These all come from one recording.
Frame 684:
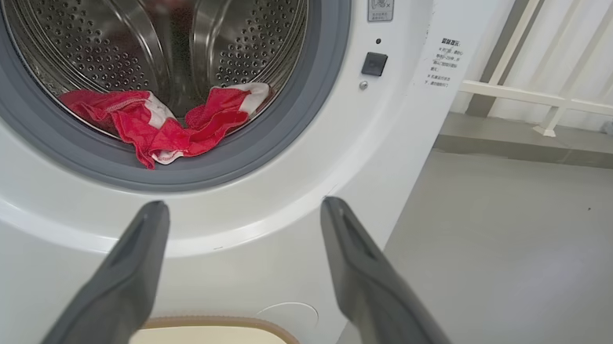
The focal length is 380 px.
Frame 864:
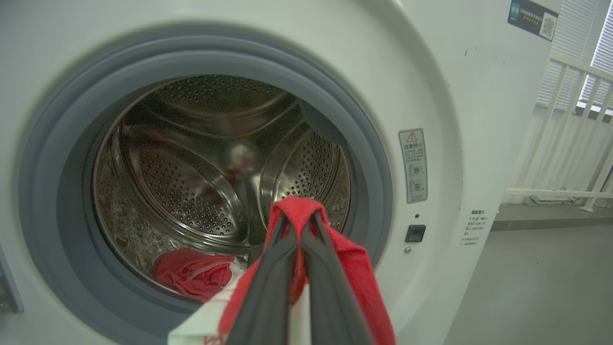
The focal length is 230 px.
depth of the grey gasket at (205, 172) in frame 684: 38.8 cm
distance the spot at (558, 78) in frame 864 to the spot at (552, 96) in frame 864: 9.4 cm
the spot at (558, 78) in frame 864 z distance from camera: 121.8 cm
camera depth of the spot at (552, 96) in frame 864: 125.1 cm
